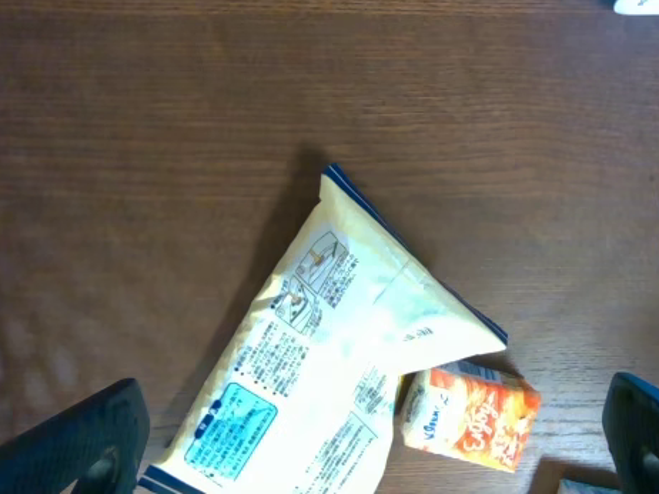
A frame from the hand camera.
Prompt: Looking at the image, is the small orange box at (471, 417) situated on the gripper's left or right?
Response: That's right.

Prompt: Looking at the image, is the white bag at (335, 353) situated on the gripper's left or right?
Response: That's left.

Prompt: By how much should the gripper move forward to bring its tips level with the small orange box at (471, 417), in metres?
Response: Approx. 0.131 metres.

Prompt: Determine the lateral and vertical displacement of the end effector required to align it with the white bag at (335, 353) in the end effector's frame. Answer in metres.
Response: Shift 0.024 metres left and 0.099 metres down.

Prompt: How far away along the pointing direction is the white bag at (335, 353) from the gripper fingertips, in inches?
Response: Around 5.2 inches forward.

